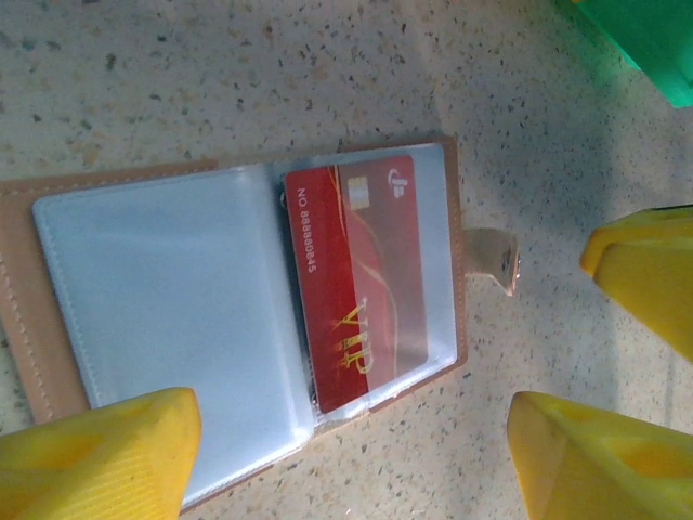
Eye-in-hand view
The range from the camera to the soft wallet at 153,272 is 0.114 meters.
Pixel 229,475 and the card at 363,286 are 0.075 meters apart.
The distance of the soft wallet at 153,272 from pixel 631,241 is about 0.142 meters.
The photo places the card at 363,286 at a depth of 0.152 meters.
